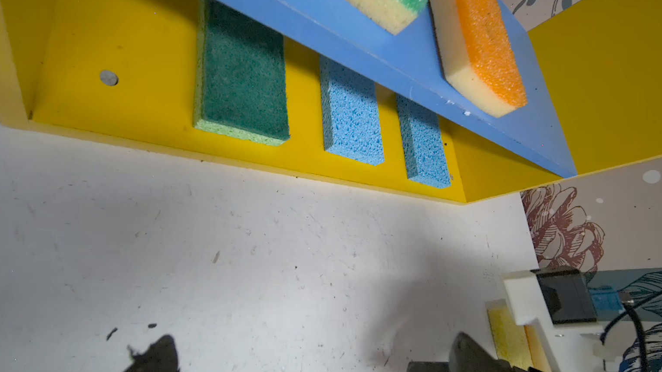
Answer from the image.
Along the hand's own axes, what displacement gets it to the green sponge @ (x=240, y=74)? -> Left by 5.2 centimeters, then up by 5.5 centimeters, then forward by 17.1 centimeters
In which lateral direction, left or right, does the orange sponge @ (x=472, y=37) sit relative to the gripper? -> right
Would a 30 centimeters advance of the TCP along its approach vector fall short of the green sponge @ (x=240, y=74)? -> Nope
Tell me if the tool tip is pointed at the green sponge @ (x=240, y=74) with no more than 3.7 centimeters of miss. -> Nope
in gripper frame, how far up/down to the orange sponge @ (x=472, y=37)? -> Up by 8.1 centimeters
